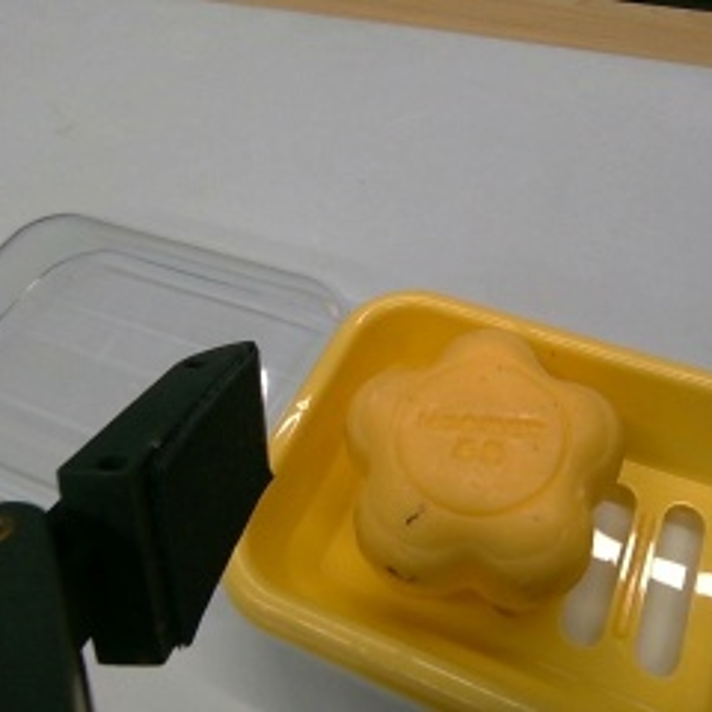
To grasp the yellow flower-shaped soap bar, what opening width is needed?
[A] 5.6 centimetres
[B] 3.1 centimetres
A
Which one is more distant from the lens: the lid at (96, 301) or the yellow flower-shaped soap bar?
[A] the yellow flower-shaped soap bar
[B] the lid
B
